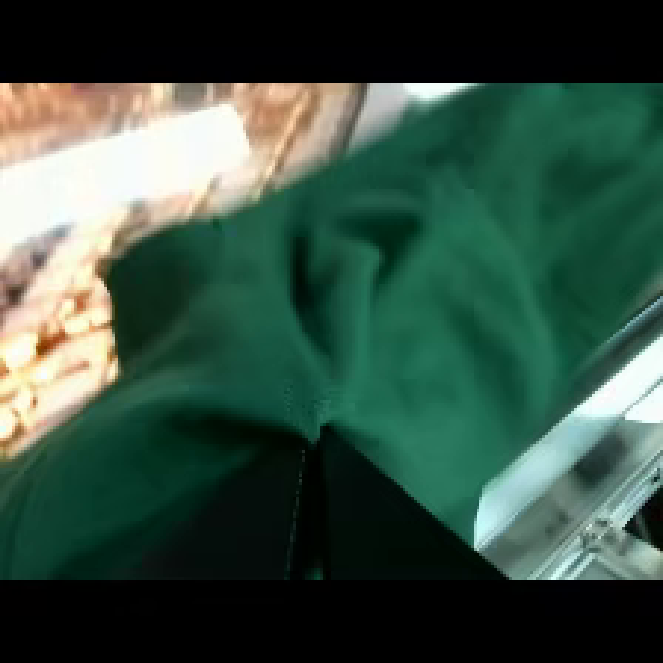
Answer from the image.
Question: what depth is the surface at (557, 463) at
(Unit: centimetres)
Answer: 62.8 centimetres

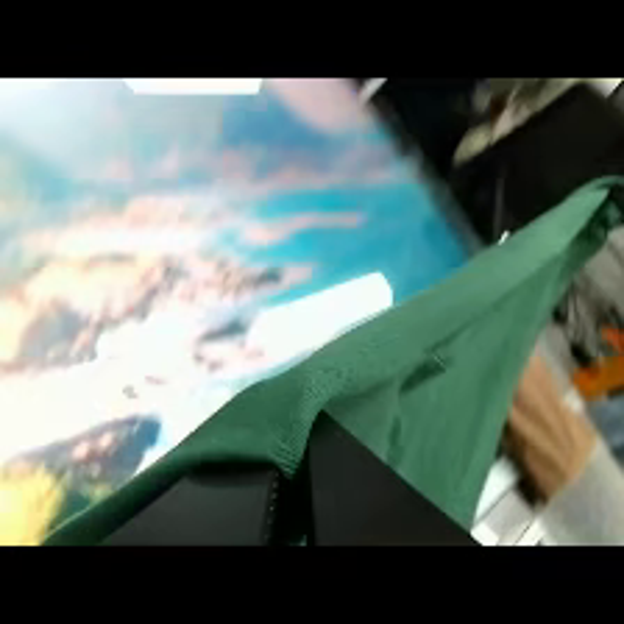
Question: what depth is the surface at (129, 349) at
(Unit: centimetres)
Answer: 67.6 centimetres

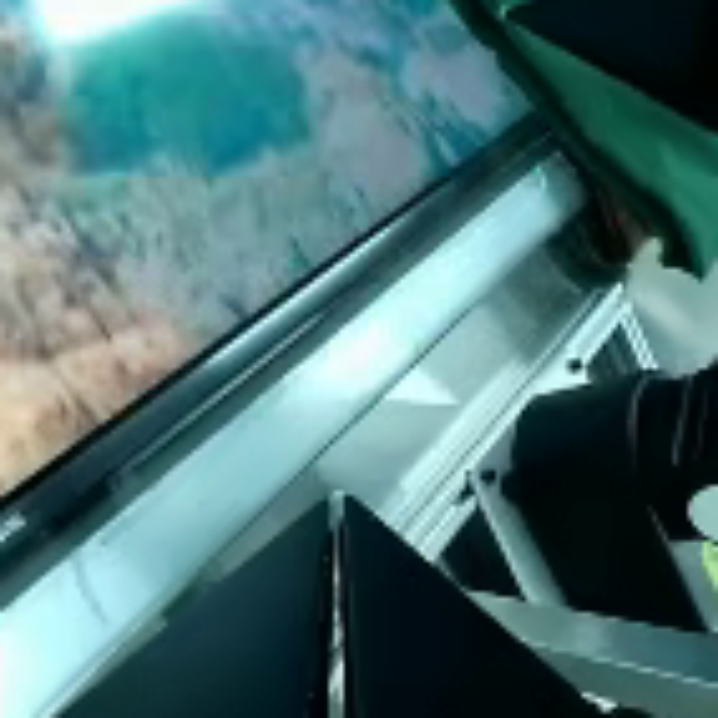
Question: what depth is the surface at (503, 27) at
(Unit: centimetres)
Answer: 76.0 centimetres

